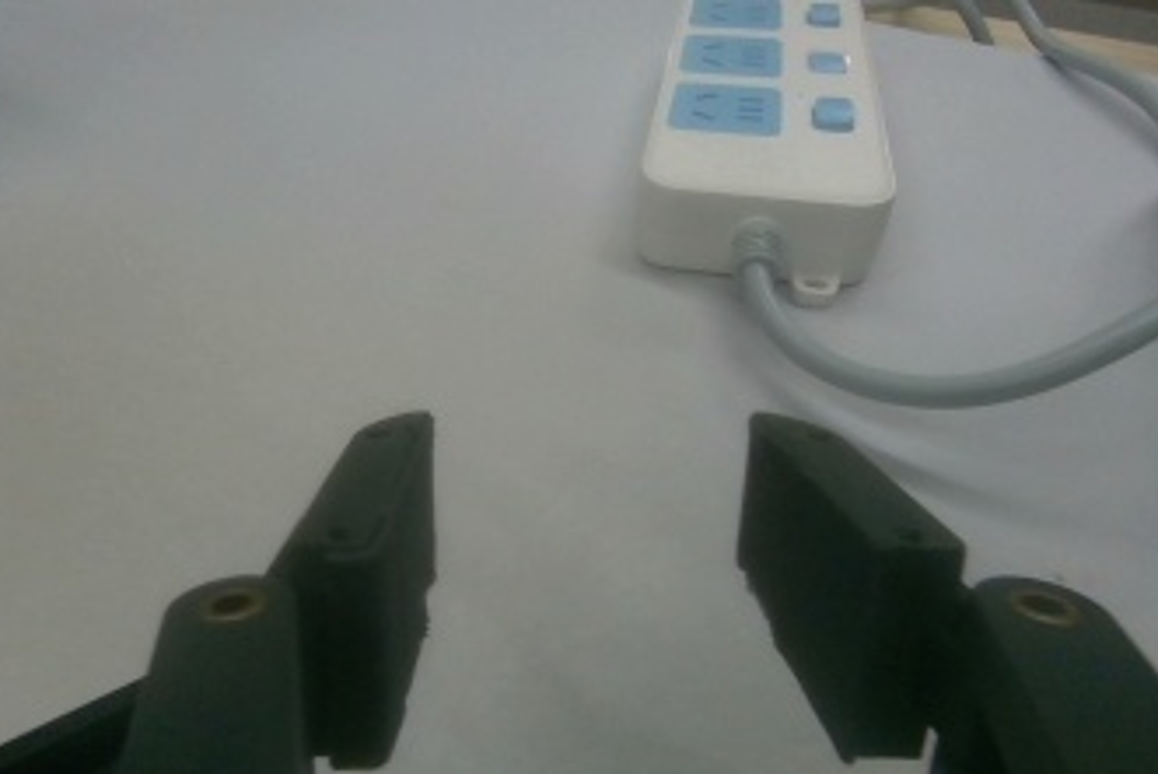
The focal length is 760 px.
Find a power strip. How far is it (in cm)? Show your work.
Position in the image: (764, 148)
Endpoints: (645, 152), (886, 152)
Apparent size = 886 − 645 = 241 px
Actual size ≈ 7.0 cm
Depth = focal length × actual size ÷ apparent size = 760 × 7.0 ÷ 241 = 22.1 cm
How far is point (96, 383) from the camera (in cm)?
20.7
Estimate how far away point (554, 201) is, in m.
0.26
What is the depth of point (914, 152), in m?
0.28
